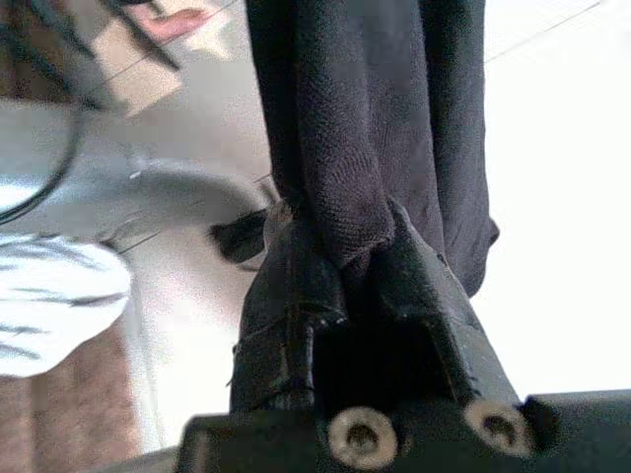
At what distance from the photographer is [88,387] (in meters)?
0.690

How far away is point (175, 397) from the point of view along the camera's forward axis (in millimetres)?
767

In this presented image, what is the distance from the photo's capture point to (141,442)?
0.738 meters

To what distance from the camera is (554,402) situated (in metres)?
0.057

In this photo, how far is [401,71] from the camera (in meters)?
0.109

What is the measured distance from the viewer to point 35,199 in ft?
0.744

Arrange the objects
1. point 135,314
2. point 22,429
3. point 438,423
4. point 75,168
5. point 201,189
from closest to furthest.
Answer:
point 438,423 < point 75,168 < point 201,189 < point 22,429 < point 135,314

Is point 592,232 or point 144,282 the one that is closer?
point 592,232

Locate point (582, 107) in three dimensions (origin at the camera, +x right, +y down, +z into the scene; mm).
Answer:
(478, -226, 687)

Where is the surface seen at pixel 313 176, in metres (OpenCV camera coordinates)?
(0.000, -0.009, 0.065)

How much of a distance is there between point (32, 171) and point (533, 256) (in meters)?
0.670

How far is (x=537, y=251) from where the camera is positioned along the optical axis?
635 mm

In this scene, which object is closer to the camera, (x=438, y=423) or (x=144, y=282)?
(x=438, y=423)

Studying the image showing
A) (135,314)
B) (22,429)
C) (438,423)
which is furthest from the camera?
(135,314)

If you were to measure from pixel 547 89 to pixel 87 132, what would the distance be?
781mm

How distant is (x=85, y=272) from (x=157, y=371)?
0.253 m

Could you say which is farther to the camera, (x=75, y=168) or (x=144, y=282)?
(x=144, y=282)

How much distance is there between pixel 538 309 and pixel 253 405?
654 millimetres

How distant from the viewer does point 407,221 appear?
70 mm

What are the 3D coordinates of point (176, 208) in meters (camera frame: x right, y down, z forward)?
(-0.116, -0.021, 0.325)

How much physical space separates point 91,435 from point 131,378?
131 millimetres

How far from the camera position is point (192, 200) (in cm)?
32.9

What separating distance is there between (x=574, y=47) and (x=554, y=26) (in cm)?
6.8
